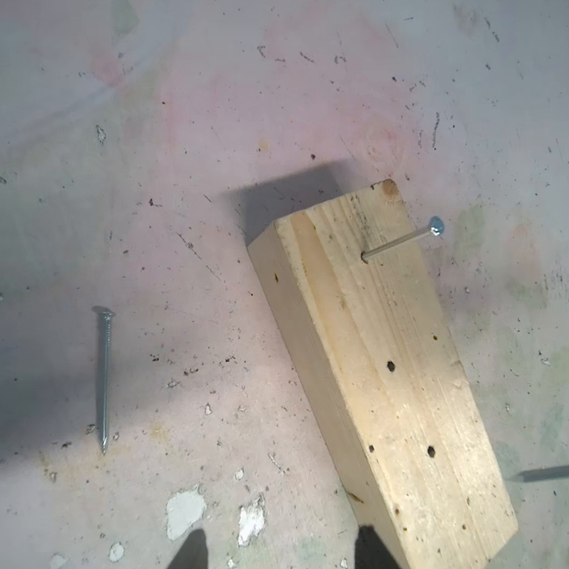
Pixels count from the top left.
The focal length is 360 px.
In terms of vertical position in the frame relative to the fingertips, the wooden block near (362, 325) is further up.
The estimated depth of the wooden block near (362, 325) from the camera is 176 mm.
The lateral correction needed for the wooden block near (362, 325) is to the right.
